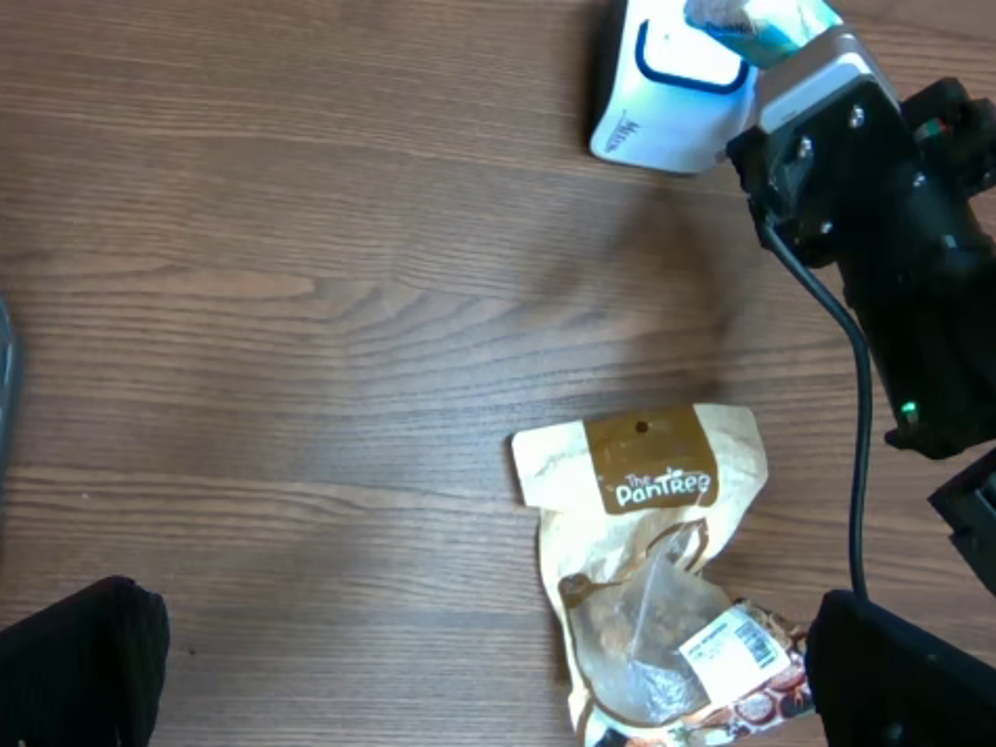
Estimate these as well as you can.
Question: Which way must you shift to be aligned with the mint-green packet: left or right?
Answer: right

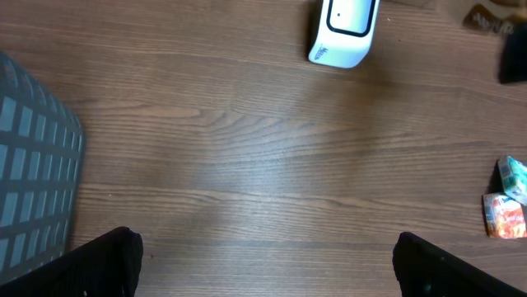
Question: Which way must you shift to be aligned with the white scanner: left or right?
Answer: right

